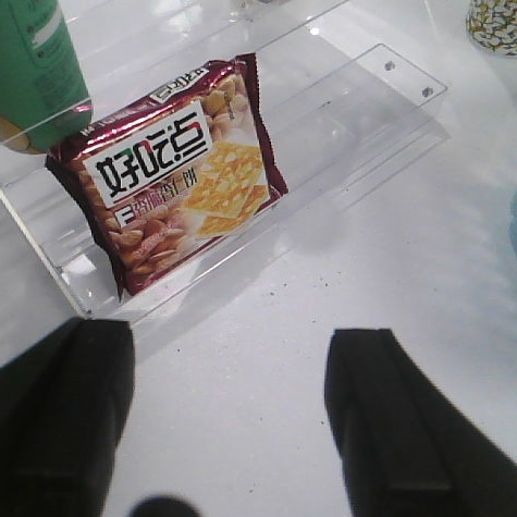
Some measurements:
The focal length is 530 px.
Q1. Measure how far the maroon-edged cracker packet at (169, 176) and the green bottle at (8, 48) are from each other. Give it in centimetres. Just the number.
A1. 11.2

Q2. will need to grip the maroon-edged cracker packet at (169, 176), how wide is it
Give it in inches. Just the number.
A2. 5.3

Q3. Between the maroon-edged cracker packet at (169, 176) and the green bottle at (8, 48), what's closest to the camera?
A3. green bottle

